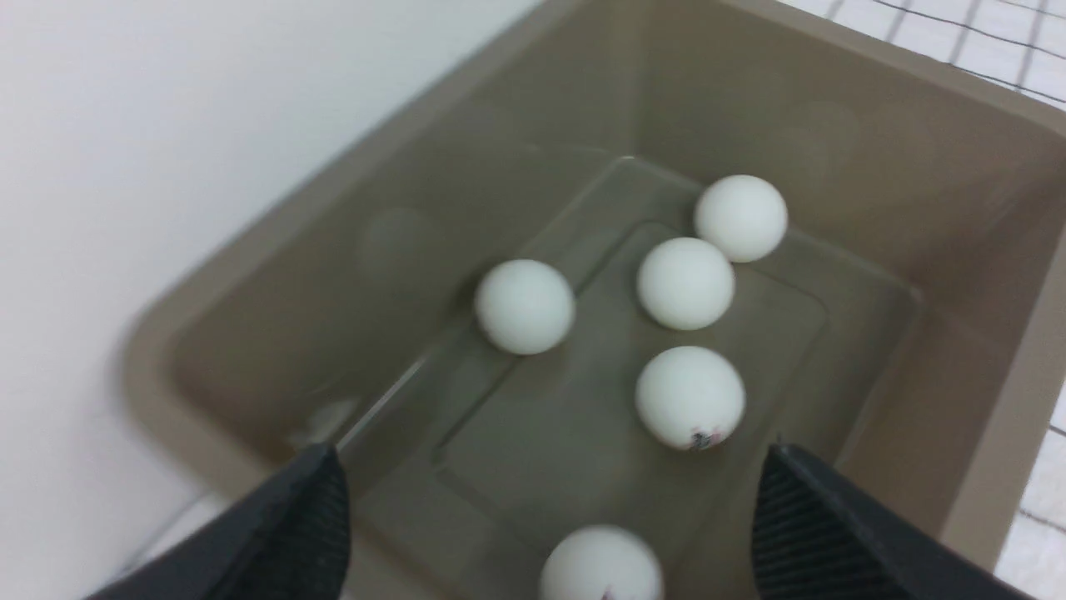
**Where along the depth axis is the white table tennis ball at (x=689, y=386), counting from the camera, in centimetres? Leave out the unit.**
26.7

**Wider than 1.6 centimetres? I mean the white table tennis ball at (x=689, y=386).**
Yes

